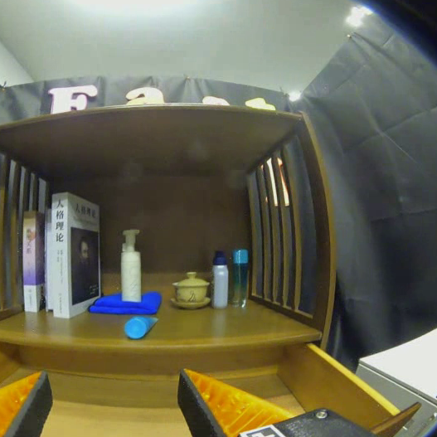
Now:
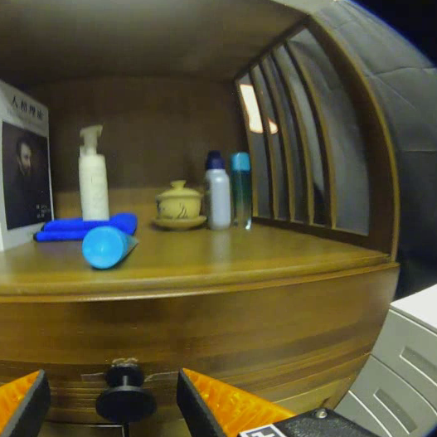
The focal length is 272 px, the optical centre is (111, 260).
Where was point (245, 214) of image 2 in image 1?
[241, 296]
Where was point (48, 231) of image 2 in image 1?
[98, 306]
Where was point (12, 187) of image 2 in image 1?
[76, 275]
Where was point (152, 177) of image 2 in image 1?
[174, 264]
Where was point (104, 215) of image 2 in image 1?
[137, 297]
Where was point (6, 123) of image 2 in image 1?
[72, 228]
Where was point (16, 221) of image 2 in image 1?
[77, 299]
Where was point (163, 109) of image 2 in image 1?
[187, 208]
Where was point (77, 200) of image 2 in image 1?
[118, 283]
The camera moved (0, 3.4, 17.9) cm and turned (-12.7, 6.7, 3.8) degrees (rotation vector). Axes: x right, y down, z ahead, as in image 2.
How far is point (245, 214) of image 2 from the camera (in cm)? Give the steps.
Same point in image 1: (241, 296)
Lens distortion: too large to triangulate
Depth by eye ≈ 40.2 cm
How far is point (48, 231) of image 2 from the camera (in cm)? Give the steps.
Same point in image 1: (98, 306)
Lens distortion: too large to triangulate
Depth by eye ≈ 36.4 cm
